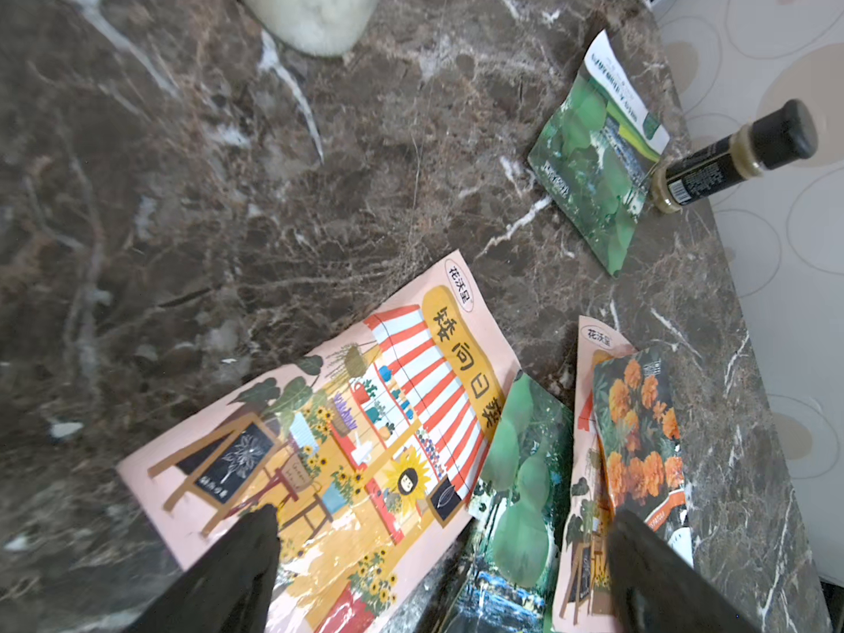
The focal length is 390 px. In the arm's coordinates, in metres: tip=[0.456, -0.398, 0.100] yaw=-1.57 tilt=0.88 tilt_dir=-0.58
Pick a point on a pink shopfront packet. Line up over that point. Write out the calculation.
Pink shopfront packet: at (345, 448)
Where the gripper would land: (331, 485)
Offset right in the picture ~ 0.006 m
Offset up in the picture ~ 0.013 m
Picture right, in the arm's axes = (cos(yaw), sin(yaw)) = (cos(-1.57), sin(-1.57)) = (0.001, -1.000)
Picture up, in the arm's axes = (-sin(yaw), cos(yaw)) = (1.000, 0.001)
Move = offset right * picture right + offset up * picture up = 0.006 * (0.001, -1.000) + 0.013 * (1.000, 0.001) = (0.013, -0.006) m
Goal = tip + move = (0.456, -0.398) + (0.013, -0.006) = (0.469, -0.404) m
Distance to move = sqrt(0.013**2 + (-0.006)**2) = 0.014 m
Lined up before the move (within 0.02 m)? 0.014 < 0.02, so yes
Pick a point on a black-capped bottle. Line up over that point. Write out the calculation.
Black-capped bottle: at (728, 159)
Where the gripper would land: (331, 485)
Offset right in the picture ~ 0.280 m
Offset up in the picture ~ 0.204 m
Picture right, in the arm's axes = (cos(yaw), sin(yaw)) = (cos(-1.57), sin(-1.57)) = (0.001, -1.000)
Picture up, in the arm's axes = (-sin(yaw), cos(yaw)) = (1.000, 0.001)
Move = offset right * picture right + offset up * picture up = 0.280 * (0.001, -1.000) + 0.204 * (1.000, 0.001) = (0.204, -0.280) m
Goal = tip + move = (0.456, -0.398) + (0.204, -0.280) = (0.660, -0.678) m
Distance to move = sqrt(0.204**2 + (-0.280)**2) = 0.346 m
Lined up before the move (within 0.02 m)? 0.346 >= 0.02, so no
